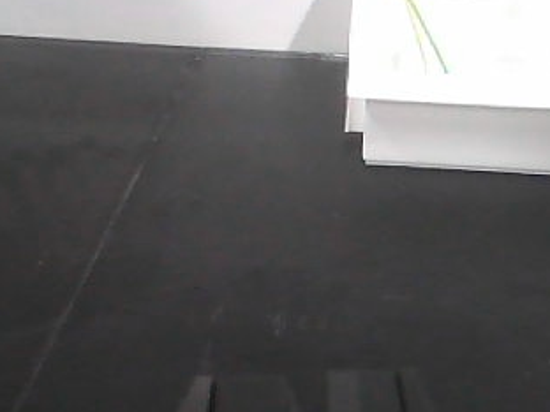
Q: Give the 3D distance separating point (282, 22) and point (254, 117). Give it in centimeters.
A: 15 cm
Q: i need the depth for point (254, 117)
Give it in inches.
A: 23 in
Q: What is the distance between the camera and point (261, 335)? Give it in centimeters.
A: 39 cm
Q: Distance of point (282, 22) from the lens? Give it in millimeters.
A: 714 mm
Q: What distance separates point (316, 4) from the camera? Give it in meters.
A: 0.70 m
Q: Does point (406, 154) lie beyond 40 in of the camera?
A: no
